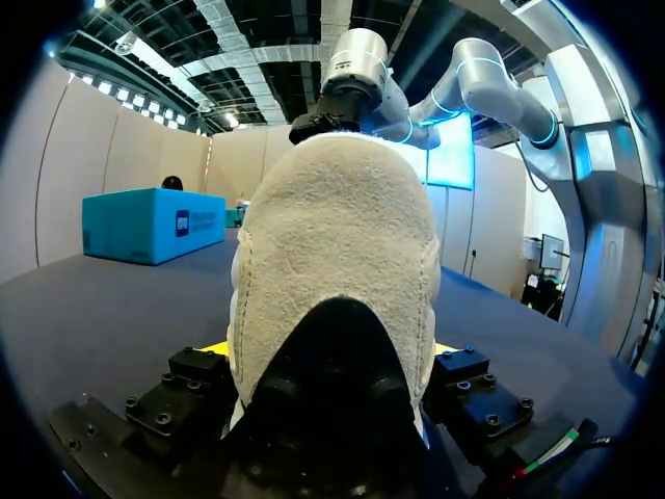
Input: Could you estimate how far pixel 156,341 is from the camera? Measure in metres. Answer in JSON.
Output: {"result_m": 0.12}
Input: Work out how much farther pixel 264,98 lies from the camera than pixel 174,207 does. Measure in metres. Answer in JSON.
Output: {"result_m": 3.51}
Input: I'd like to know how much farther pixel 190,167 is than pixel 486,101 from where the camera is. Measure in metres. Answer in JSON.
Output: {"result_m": 1.86}
